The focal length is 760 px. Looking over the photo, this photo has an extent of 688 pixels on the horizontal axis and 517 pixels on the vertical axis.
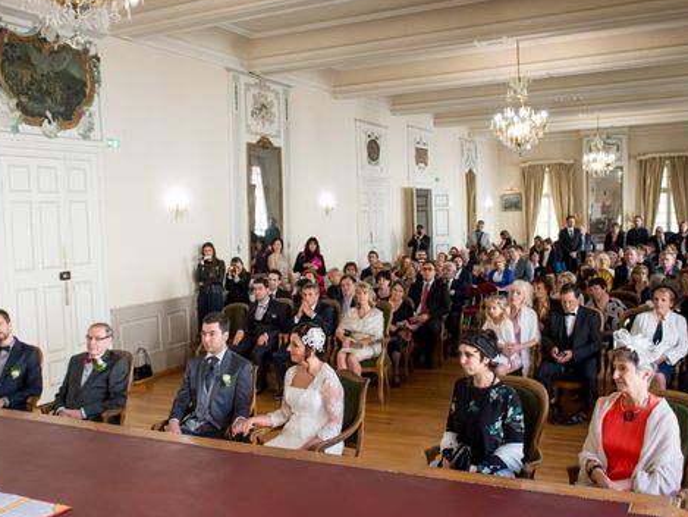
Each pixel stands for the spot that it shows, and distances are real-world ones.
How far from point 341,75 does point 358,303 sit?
253 inches

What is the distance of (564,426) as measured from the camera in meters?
6.53

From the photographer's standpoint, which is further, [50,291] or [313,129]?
[313,129]

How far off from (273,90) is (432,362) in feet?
15.9

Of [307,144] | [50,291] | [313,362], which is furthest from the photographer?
[307,144]

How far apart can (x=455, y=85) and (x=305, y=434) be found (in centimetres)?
889

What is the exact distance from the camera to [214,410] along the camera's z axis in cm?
444

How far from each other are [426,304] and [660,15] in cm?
400

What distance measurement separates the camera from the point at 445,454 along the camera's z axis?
3715 millimetres

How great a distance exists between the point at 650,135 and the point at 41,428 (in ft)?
69.5

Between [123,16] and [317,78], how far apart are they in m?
4.71

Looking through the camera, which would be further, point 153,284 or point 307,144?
point 307,144

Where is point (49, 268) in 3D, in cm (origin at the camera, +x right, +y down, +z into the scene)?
(-303, 10, 777)

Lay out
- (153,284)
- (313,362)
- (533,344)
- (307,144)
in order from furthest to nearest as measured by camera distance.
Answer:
(307,144), (153,284), (533,344), (313,362)

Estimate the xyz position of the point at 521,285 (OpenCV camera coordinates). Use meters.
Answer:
(1.56, 0.24, 6.69)

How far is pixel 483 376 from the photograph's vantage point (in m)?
3.71

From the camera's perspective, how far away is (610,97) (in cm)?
1561

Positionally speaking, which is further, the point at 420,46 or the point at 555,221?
the point at 555,221

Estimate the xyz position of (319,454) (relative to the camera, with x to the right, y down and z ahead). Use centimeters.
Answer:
(-11, 84, 325)

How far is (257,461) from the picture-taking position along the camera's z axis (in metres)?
3.17

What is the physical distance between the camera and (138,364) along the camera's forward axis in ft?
28.9

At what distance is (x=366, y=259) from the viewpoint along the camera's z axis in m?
14.3

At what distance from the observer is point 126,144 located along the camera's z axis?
869 centimetres
